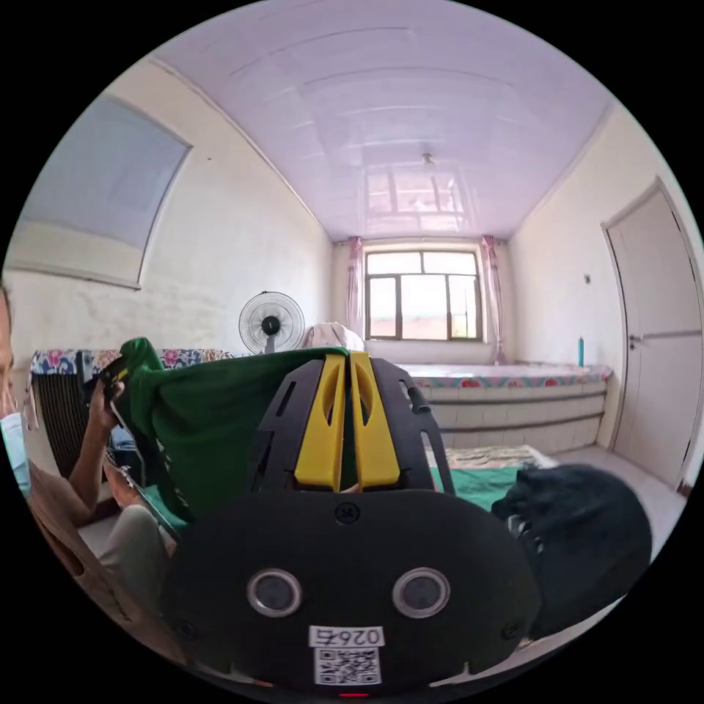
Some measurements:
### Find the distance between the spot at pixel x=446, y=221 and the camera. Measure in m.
The range from the camera to the spot at pixel x=446, y=221 is 3.540 metres.

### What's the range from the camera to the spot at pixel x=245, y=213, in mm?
From where the picture was taken, the spot at pixel x=245, y=213 is about 2058 millimetres away.

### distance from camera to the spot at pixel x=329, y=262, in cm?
Measured from the camera, the spot at pixel x=329, y=262 is 473.6 centimetres away.

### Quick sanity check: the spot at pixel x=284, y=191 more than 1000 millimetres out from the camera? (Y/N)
Y.

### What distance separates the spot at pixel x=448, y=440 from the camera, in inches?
Looking through the camera, the spot at pixel x=448, y=440 is about 72.6 inches away.

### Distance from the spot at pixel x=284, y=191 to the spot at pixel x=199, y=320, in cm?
The vector from the spot at pixel x=199, y=320 to the spot at pixel x=284, y=191 has a length of 270.5 centimetres.

